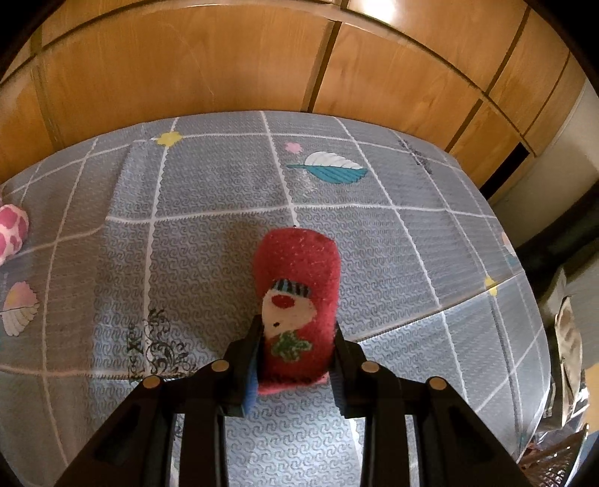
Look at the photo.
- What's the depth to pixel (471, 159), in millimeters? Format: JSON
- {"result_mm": 461}
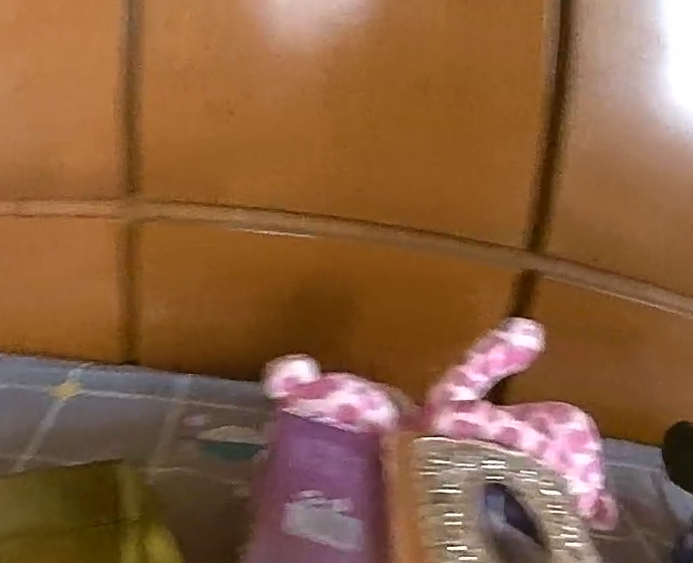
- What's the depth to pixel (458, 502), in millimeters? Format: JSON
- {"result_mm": 286}
